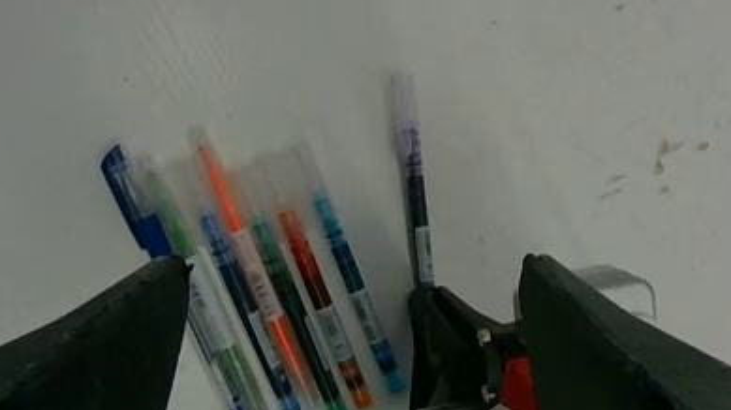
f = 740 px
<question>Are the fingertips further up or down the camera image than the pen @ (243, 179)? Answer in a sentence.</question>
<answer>The fingertips are further down in the camera image.</answer>
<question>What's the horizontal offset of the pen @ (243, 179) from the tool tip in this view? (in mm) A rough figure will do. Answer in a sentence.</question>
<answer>The left/right displacement of the pen @ (243, 179) relative to the tool tip is 71 millimeters to the left.</answer>
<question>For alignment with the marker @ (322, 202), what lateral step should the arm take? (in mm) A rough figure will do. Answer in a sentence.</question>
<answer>The off-center distance of the marker @ (322, 202) from the gripper centerline is 32 millimeters to the left.</answer>
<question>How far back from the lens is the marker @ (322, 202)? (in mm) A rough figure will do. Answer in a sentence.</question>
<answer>The z-distance from the camera to the marker @ (322, 202) is 381 millimeters.</answer>
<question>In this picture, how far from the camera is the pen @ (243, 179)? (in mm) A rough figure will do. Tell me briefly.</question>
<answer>From the lens, the pen @ (243, 179) is about 368 millimeters away.</answer>
